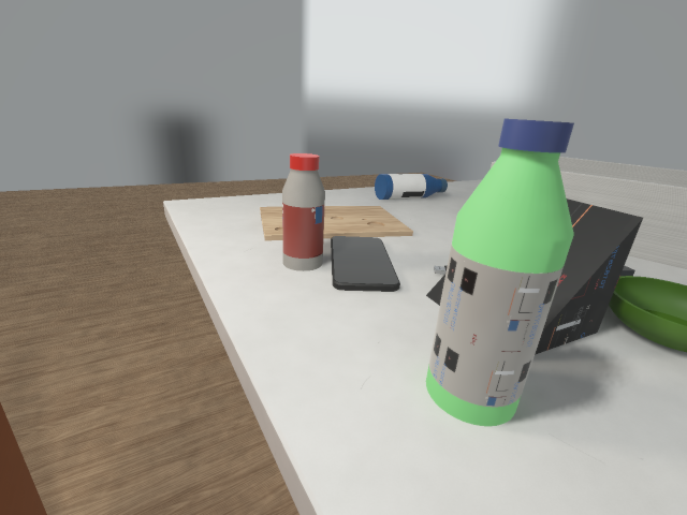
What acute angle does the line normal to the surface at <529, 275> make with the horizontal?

about 1°

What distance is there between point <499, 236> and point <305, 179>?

about 22.9 centimeters

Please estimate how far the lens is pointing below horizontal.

about 23°

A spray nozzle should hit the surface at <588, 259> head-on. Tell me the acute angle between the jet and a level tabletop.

about 45°

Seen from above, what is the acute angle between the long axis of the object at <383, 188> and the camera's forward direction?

about 66°

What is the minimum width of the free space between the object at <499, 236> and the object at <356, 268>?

about 10.7 centimeters

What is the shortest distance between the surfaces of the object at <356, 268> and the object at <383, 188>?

about 23.9 centimeters

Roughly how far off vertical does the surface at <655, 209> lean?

about 0°

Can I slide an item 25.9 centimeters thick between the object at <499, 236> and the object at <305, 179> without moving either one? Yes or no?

no

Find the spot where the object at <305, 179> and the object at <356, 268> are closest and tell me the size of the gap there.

about 1.0 centimeters

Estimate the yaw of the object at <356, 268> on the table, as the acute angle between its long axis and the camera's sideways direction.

about 87°

